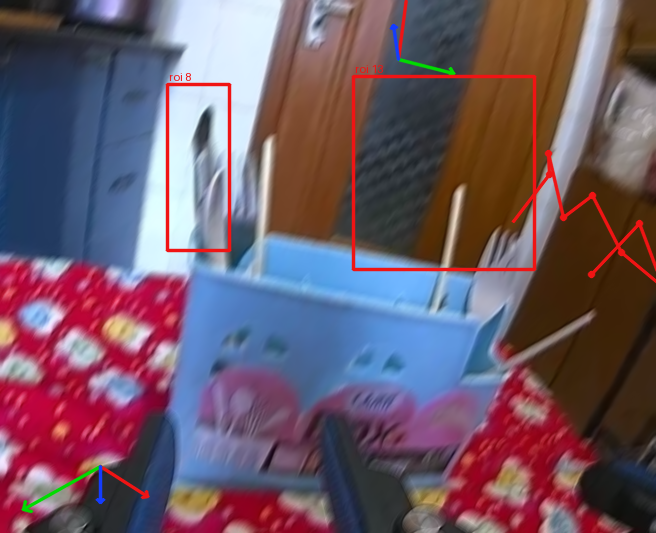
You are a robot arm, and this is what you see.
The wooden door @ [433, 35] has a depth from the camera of 131 cm.
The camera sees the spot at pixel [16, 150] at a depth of 68 cm.
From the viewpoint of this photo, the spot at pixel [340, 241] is 154 cm away.
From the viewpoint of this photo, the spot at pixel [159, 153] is 143 cm away.
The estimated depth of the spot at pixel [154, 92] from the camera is 128 cm.
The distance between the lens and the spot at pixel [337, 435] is 11 cm.
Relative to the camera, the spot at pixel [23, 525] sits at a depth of 18 cm.
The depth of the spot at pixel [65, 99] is 80 cm.
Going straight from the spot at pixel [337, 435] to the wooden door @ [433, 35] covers 143 cm.
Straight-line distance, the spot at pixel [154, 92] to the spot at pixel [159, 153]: 21 cm.
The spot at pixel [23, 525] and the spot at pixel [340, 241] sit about 138 cm from each other.
